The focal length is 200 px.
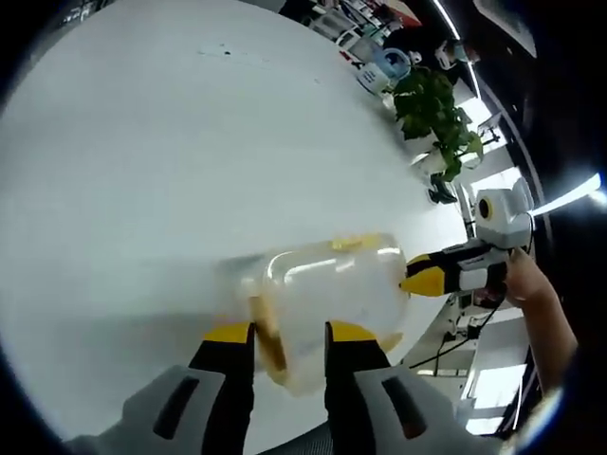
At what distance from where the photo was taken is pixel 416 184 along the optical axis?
51.9cm

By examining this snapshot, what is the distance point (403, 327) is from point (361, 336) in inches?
11.70

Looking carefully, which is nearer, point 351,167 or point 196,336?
point 196,336

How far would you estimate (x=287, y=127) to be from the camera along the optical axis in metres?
0.26

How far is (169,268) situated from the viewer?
0.453 feet

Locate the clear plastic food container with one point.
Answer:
[332,285]

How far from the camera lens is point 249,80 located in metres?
0.24

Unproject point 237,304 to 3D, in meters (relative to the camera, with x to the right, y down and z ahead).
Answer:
(-0.056, 0.067, 0.165)

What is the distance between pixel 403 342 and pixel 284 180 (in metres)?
0.35

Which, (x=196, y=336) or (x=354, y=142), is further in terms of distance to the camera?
(x=354, y=142)

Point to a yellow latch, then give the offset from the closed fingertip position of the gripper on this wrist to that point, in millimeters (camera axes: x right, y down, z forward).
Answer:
(268, 332), offset (-16, 10, -18)

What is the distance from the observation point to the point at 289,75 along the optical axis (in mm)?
308

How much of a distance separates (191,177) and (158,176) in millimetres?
33

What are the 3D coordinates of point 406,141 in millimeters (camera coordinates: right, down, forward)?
(359, -299, 567)

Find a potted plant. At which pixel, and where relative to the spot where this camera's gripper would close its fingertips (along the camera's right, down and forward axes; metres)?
[436, 114], offset (0.387, -0.377, 0.275)

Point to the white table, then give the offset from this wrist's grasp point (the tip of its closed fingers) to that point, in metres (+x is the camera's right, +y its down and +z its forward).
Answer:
(190,142), offset (-0.113, -0.142, 0.049)

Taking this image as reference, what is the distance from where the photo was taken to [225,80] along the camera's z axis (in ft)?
0.72

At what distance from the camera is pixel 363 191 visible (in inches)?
12.72

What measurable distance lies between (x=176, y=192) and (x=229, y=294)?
0.10 metres

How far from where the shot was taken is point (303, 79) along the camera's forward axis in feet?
1.08
